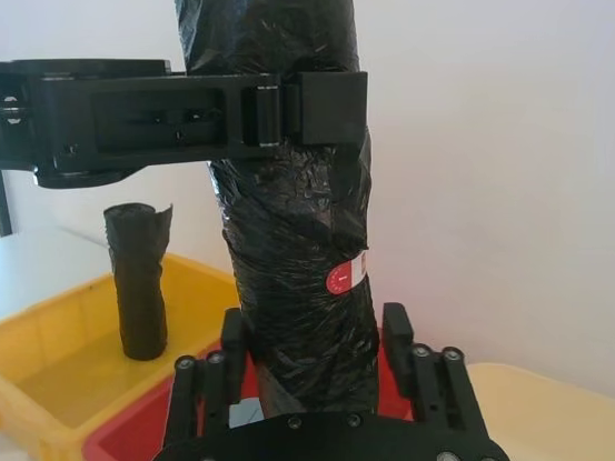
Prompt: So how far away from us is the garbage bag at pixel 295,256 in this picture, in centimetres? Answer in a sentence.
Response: Measured from the camera, the garbage bag at pixel 295,256 is 11.8 centimetres away.

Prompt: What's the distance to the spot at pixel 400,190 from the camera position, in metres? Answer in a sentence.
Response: From where the picture was taken, the spot at pixel 400,190 is about 0.456 metres away.

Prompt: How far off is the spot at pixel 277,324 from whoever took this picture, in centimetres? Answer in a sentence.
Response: The z-distance from the camera to the spot at pixel 277,324 is 13.1 centimetres.

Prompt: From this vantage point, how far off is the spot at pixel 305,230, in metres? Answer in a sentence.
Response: The spot at pixel 305,230 appears at a camera distance of 0.114 metres.

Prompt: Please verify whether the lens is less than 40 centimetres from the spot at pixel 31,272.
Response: No

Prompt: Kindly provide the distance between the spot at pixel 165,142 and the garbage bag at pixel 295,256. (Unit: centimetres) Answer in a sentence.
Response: Measured in 3D, the distance from the spot at pixel 165,142 to the garbage bag at pixel 295,256 is 4.4 centimetres.

